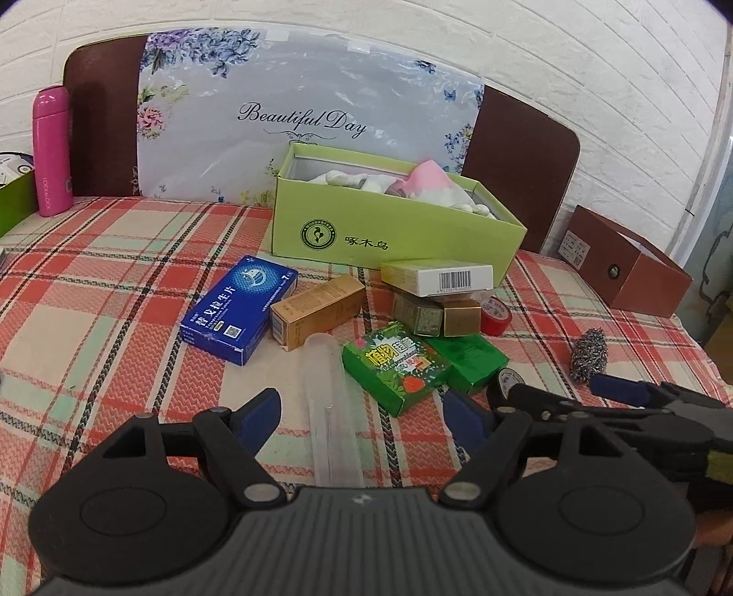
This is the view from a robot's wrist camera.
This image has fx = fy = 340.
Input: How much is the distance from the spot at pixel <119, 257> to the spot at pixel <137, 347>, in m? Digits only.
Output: 0.138
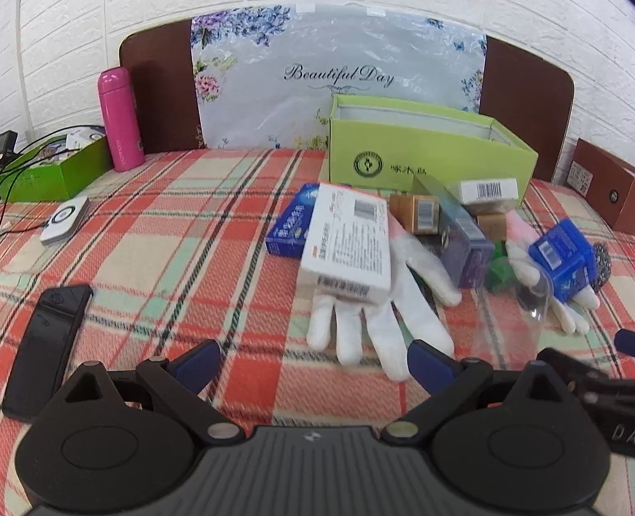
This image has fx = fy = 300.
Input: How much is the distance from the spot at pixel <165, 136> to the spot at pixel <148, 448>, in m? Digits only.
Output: 0.587
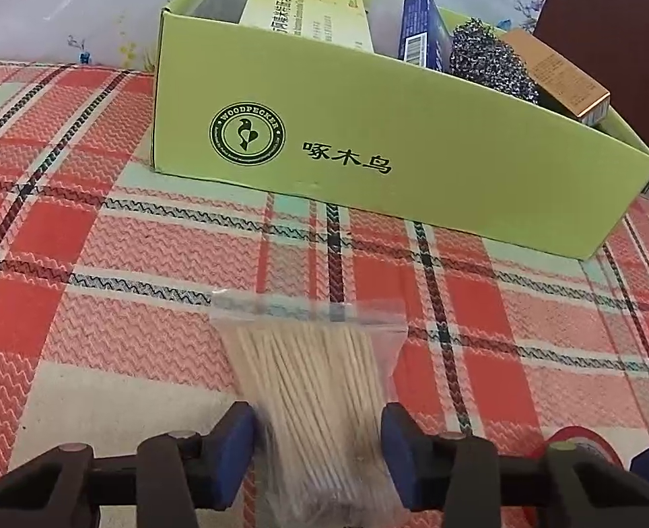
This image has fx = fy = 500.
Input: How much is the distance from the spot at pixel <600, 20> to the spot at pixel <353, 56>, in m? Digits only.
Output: 0.283
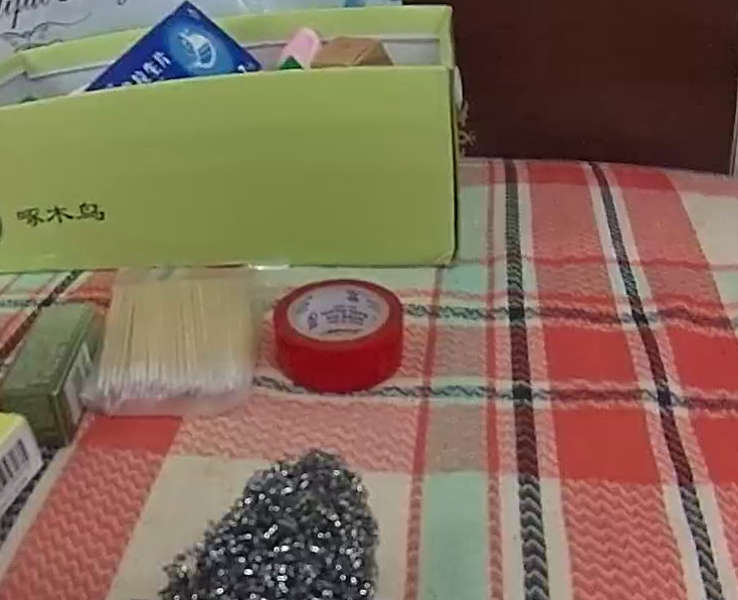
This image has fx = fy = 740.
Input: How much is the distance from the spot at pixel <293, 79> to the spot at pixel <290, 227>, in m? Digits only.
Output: 0.067
